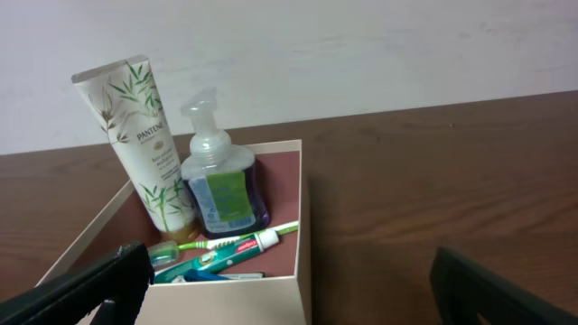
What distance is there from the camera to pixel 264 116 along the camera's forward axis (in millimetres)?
614

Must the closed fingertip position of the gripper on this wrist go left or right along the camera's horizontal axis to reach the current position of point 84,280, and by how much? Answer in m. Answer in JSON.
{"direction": "left", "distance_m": 0.050}

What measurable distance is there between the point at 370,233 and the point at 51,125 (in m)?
0.727

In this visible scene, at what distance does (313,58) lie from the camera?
0.549m

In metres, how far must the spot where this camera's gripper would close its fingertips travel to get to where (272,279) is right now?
0.094

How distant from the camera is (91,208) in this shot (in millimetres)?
445

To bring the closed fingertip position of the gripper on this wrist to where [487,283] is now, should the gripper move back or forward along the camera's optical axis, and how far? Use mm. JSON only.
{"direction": "back", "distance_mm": 27}

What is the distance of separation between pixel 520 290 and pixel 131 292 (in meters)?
0.102

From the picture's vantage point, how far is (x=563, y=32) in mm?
505

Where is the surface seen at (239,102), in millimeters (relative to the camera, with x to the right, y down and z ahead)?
(-95, -120, 600)

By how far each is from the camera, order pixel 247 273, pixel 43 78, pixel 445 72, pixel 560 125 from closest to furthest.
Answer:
pixel 247 273, pixel 560 125, pixel 445 72, pixel 43 78

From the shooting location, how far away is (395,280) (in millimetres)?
268

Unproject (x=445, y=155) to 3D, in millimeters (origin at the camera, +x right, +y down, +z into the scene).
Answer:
(236, -8, 431)

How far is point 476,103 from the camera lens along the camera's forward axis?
0.569 metres

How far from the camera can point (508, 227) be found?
0.988 feet

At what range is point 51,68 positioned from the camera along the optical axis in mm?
587

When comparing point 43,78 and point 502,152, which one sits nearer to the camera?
point 502,152

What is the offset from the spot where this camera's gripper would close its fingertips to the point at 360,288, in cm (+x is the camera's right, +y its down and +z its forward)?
(6.8, 8.1, 17.2)

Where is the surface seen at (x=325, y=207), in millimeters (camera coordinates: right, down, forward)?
(50, 58, 371)

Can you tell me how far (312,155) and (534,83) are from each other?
0.454 metres

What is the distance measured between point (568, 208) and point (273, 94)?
468mm

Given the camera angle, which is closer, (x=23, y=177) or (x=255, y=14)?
(x=255, y=14)

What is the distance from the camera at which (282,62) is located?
554mm

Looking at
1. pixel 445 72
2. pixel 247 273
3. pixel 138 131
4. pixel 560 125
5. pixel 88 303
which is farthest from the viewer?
pixel 445 72

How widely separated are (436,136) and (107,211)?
0.475m

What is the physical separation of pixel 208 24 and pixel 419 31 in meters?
0.378

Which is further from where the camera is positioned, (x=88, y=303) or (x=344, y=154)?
(x=344, y=154)
